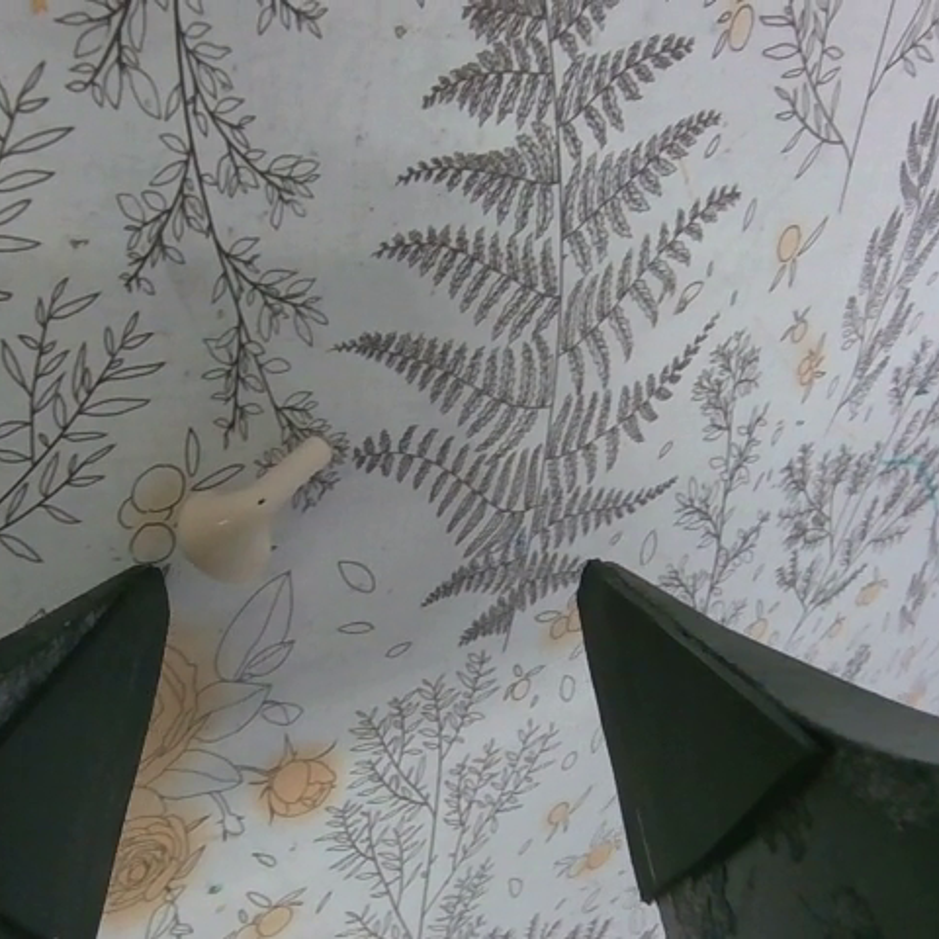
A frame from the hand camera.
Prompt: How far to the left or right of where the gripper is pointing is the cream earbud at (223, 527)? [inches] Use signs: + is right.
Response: -1.0

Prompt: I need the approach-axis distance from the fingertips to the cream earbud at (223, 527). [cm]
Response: 0.9

